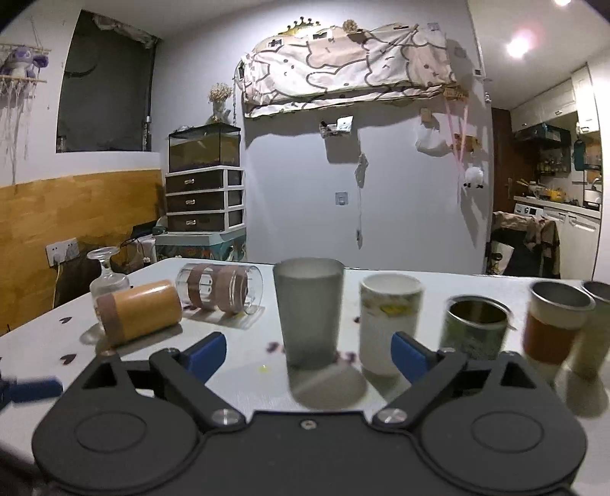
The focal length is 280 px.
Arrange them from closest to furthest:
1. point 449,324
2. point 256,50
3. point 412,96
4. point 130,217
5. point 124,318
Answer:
1. point 449,324
2. point 124,318
3. point 412,96
4. point 256,50
5. point 130,217

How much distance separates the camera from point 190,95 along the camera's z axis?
1235 mm

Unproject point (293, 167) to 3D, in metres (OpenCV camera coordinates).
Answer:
(-0.080, -0.434, 1.217)

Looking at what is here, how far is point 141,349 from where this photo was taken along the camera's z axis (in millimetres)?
321

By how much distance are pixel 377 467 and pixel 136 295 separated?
386mm

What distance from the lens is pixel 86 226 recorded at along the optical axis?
3.098 ft

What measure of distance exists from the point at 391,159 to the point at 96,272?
1.262 m

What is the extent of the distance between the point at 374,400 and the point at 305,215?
1.082 meters

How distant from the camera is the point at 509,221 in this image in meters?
1.058

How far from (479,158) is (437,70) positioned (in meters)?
0.410

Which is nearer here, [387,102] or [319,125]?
[387,102]

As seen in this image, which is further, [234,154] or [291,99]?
[234,154]

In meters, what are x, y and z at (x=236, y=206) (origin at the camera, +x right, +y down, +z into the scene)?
(-0.339, -0.263, 1.235)

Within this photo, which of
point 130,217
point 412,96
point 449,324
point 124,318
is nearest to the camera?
point 449,324

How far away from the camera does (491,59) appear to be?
138.2 cm

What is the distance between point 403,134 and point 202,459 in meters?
1.232

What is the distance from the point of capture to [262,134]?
3.958ft

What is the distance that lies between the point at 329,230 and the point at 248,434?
1.221 metres

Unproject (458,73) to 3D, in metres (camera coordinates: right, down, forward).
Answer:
(0.623, -0.810, 0.880)

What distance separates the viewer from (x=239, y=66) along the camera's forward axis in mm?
1113

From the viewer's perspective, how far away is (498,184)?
2632 millimetres

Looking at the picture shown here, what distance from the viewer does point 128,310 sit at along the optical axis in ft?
1.036

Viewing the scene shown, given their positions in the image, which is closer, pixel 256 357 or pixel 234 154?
pixel 256 357
